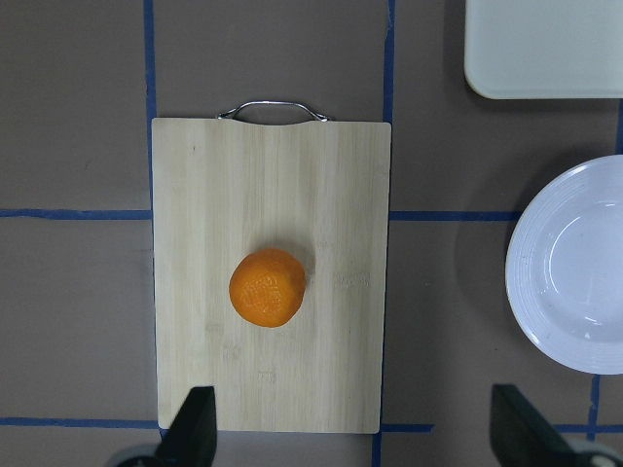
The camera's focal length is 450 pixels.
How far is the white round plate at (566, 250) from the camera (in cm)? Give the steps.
Actual span: about 19.6 cm
Opposite edges: (564, 173), (564, 364)
Apparent span = 364 - 173 = 191 px
Distance from the camera = focal length * actual span / apparent span = 450 * 19.6 / 191 = 46.2 cm
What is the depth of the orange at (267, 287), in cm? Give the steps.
Actual span: about 7.3 cm
Opposite edges: (251, 321), (285, 251)
Apparent span = sqrt((285 - 251)^2 + (321 - 251)^2) = 78 px
Distance from the camera = focal length * actual span / apparent span = 450 * 7.3 / 78 = 42.1 cm
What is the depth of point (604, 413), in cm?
49.9
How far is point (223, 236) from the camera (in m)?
0.467
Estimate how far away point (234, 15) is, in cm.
44.5
